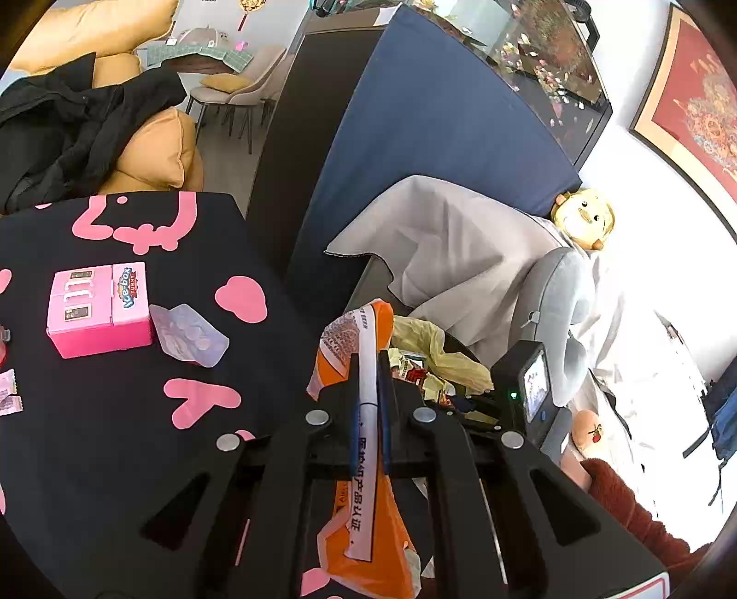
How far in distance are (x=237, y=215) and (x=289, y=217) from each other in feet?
0.45

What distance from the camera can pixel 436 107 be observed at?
40.3cm

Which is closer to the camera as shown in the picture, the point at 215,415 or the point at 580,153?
the point at 215,415

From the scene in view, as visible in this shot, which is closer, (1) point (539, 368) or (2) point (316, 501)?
(2) point (316, 501)

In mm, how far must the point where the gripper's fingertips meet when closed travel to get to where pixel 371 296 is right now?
466

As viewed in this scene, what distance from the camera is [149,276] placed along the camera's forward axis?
26.1 centimetres

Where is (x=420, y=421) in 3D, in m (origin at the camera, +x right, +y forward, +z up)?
(0.016, 0.074, -0.036)

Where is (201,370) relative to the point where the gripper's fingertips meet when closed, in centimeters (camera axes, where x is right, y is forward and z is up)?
(-15.4, 9.5, -3.6)

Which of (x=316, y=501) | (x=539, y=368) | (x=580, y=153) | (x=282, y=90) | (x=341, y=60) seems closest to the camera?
(x=316, y=501)

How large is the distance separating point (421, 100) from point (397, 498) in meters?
0.55

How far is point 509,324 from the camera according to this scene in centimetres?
46.6

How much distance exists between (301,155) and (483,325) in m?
0.46

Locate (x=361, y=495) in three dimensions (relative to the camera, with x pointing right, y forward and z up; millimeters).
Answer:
(-1, 68, -59)

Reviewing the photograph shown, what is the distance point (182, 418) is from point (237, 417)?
0.05m

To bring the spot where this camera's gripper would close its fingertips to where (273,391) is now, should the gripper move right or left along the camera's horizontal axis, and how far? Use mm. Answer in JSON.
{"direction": "left", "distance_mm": 88}

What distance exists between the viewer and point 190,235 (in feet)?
1.11

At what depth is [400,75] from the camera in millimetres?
335

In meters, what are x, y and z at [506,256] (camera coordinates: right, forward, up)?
(0.196, 0.357, 0.053)

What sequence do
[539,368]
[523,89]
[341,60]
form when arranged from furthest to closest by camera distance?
[523,89] → [341,60] → [539,368]

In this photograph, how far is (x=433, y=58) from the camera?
324 millimetres

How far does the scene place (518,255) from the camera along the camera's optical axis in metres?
0.38

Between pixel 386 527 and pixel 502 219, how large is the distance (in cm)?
49.3

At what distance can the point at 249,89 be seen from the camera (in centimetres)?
145.6

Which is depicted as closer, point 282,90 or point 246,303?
point 246,303

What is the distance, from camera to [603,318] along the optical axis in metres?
0.65

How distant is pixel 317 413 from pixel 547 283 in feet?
1.31

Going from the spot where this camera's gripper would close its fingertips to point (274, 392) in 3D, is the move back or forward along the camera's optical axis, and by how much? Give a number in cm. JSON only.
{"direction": "forward", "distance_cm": 11.8}
